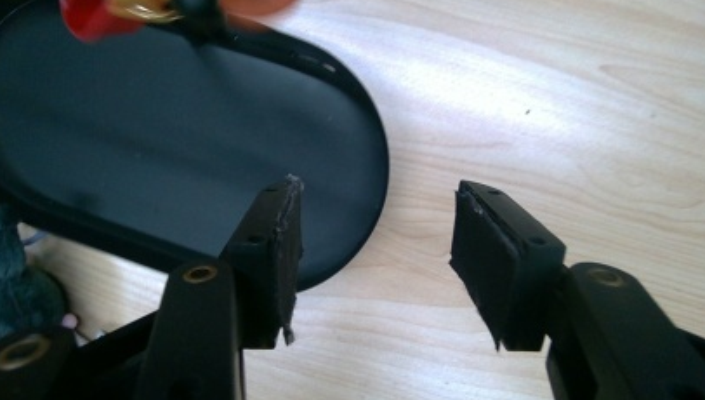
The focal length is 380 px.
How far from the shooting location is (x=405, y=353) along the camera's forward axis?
24.3 centimetres

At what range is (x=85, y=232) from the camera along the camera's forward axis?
0.810 ft

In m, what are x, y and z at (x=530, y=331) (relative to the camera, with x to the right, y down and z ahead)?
(0.036, 0.027, 0.077)

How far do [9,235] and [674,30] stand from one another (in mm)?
414

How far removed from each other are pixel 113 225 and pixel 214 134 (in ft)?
0.302

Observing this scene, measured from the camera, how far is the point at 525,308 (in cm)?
7.6

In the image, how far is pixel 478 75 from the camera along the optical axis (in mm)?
239

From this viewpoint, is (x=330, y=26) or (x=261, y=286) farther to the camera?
(x=330, y=26)

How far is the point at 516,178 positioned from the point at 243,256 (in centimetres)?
20.9

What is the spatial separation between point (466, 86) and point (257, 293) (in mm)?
209

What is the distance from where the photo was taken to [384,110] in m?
0.242

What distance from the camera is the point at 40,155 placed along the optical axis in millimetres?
250

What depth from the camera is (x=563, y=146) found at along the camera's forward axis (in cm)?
23.7

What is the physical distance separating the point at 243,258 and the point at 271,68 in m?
0.197

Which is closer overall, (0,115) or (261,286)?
(261,286)

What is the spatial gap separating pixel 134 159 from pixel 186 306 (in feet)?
0.734

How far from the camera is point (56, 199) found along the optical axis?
0.821 feet

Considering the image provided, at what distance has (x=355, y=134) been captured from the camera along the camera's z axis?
0.240 meters

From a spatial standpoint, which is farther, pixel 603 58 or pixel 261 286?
pixel 603 58

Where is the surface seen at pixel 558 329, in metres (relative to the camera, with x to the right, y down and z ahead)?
(0.039, 0.025, 0.073)

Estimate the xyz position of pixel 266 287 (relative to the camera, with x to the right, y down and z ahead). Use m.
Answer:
(-0.017, 0.017, 0.074)
